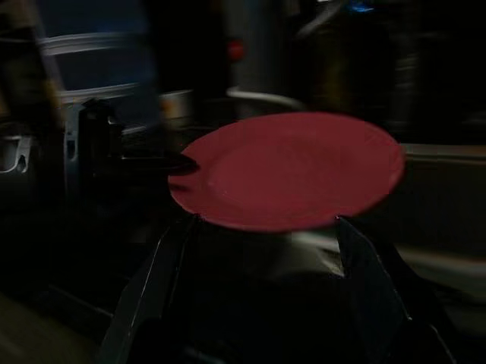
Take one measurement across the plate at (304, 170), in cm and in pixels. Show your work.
Actual span ≈ 20.6 cm
Opposite edges: (168, 183), (404, 161)
Span in pixels = √((404 − 168)² + (183 − 161)²) = 237 px
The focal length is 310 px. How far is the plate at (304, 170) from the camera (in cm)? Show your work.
Distance from the camera = focal length × actual span / span in pixels = 310 × 20.6 / 237 = 26.9 cm
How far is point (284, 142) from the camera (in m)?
0.349
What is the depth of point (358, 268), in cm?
9.3
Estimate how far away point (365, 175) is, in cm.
26.1
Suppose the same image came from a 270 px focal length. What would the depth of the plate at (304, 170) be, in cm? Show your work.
Distance from the camera = focal length × actual span / span in pixels = 270 × 20.6 / 237 = 23.5 cm
